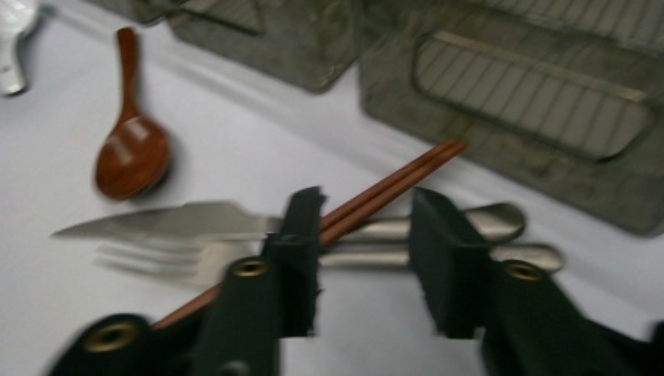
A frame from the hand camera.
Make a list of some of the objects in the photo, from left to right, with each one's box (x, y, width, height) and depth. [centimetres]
1. silver table knife: [53, 201, 473, 42], 16.7 cm
2. brown wooden spoon: [96, 28, 73, 173], 18.3 cm
3. silver fork: [97, 238, 467, 50], 15.9 cm
4. brown wooden chopstick: [152, 141, 315, 188], 15.1 cm
5. gray metal wire basket: [168, 0, 189, 92], 18.2 cm
6. gray metal wire basket: [360, 0, 304, 235], 11.9 cm

